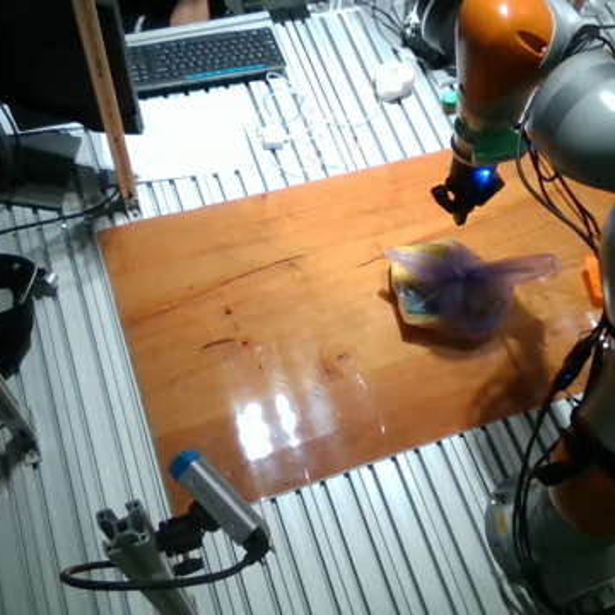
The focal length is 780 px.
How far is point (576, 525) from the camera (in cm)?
97.1
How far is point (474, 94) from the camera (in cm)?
107.3
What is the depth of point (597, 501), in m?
0.945
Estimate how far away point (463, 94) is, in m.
1.097
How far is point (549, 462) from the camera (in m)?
0.997
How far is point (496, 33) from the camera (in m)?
0.973
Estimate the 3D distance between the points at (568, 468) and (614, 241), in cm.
32.6
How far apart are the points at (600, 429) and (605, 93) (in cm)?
39.0
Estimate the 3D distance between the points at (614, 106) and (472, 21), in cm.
24.4
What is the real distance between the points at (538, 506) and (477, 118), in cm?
54.1
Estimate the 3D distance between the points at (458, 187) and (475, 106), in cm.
18.7
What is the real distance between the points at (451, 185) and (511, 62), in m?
0.279
